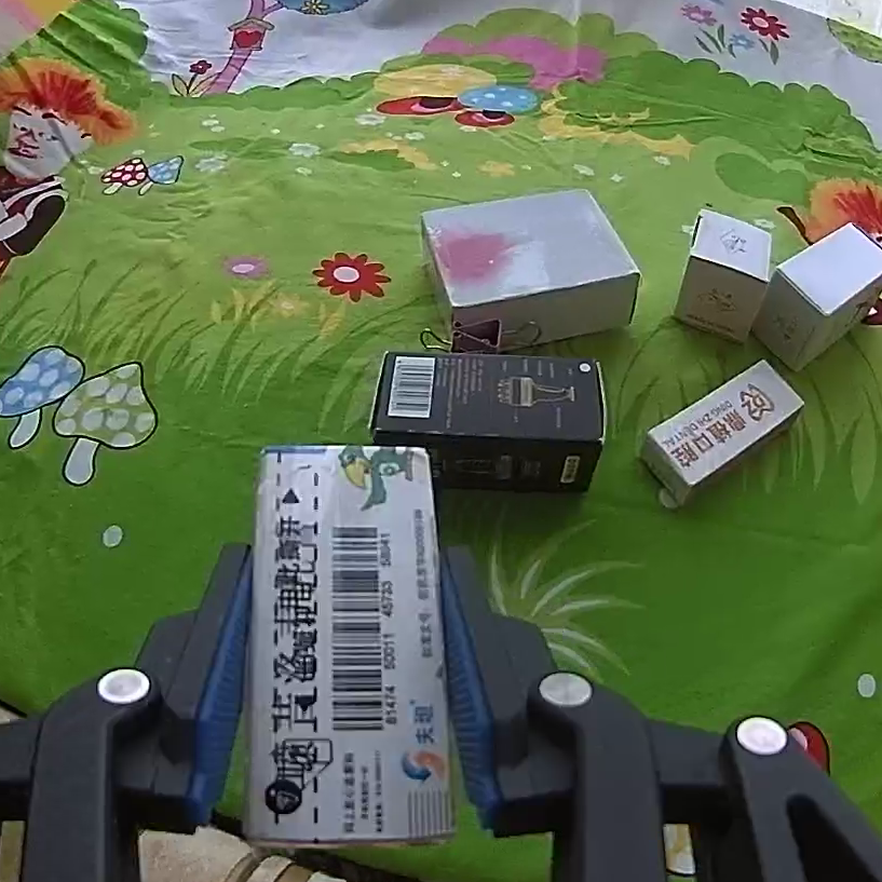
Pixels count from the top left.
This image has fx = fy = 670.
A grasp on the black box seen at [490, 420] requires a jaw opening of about 5 cm.
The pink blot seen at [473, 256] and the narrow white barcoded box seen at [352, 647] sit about 22 cm from each other.
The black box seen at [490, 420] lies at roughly 23 cm from the camera.
